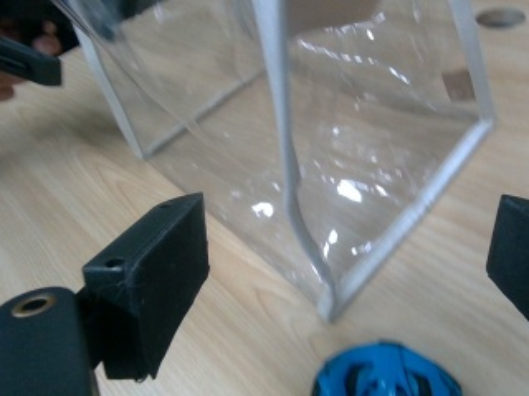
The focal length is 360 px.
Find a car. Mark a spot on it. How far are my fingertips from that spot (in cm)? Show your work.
Where the fingertips would meet: pixel (340, 218), depth: about 11.2 cm
Car: pixel (387, 375), depth: about 16.3 cm
Forward = object depth - fingertip depth = 16.3 - 11.2 = 5.1 cm
Right of the fingertips: about 2.6 cm
Down from the fingertips: about 7.5 cm
Distance = sqrt(forward^2 + right^2 + down^2) = sqrt(5.1^2 + 2.6^2 + 7.5^2) = 9.4 cm
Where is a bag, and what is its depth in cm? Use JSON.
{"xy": [359, 165], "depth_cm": 28.3}
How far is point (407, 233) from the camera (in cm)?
23.5
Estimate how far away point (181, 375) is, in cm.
20.1
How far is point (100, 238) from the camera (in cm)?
28.3
